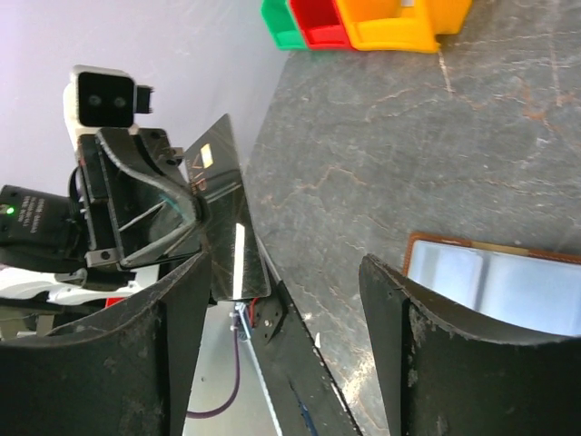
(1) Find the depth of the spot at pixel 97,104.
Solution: About 10.6 in.
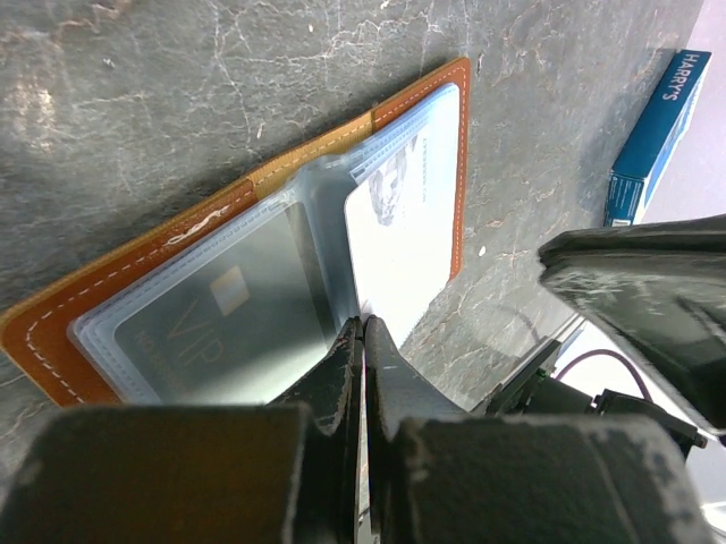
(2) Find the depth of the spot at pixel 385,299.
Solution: About 6.2 in.
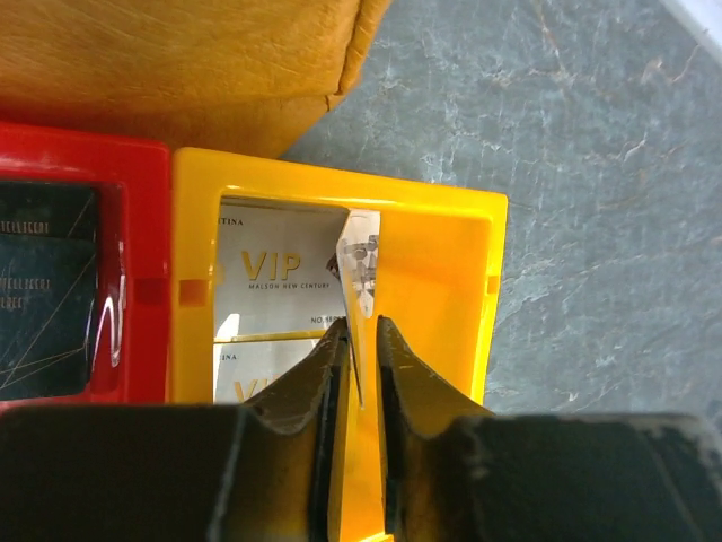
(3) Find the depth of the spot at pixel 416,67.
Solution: About 9.1 in.
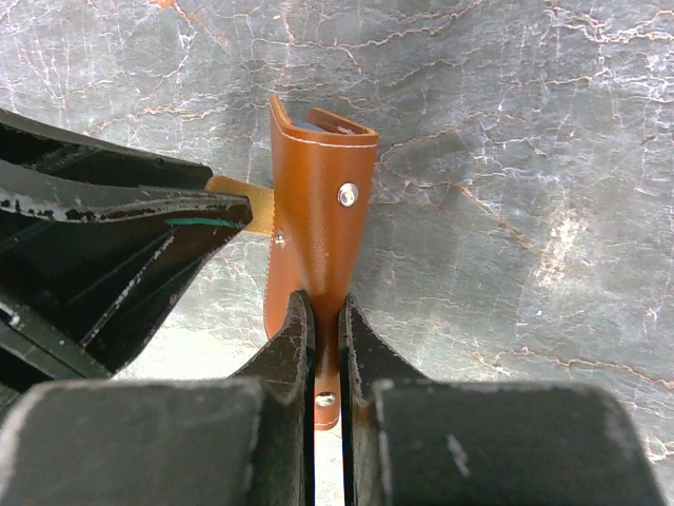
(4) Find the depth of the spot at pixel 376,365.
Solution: About 3.3 in.
